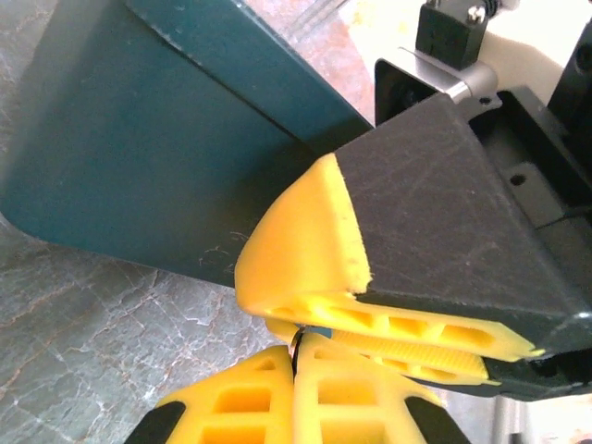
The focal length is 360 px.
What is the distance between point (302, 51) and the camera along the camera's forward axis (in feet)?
1.416

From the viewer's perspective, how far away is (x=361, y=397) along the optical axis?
71 millimetres

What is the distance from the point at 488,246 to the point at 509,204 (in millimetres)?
11

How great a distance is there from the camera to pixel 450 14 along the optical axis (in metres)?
0.127

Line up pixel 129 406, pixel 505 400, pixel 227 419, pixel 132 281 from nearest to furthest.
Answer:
pixel 227 419
pixel 129 406
pixel 132 281
pixel 505 400

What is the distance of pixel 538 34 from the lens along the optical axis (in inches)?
4.59

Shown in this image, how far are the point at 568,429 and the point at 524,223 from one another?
766 millimetres

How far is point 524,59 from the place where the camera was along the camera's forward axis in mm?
117

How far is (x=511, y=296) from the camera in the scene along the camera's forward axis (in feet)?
0.199

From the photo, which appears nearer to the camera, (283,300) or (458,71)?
(283,300)

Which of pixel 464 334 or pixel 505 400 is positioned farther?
pixel 505 400

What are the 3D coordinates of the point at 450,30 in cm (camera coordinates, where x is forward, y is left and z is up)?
(12.6, -5.6, 6.7)

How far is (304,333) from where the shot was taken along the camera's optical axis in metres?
0.092

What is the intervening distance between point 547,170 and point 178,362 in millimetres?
149

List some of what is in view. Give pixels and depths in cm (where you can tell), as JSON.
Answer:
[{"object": "tin", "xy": [139, 139]}, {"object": "grey marbled table", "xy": [75, 342], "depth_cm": 12.9}]

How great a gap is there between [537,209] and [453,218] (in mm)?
23

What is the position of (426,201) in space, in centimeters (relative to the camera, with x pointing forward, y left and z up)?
(7.4, -2.8, 0.4)

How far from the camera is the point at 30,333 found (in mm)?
119
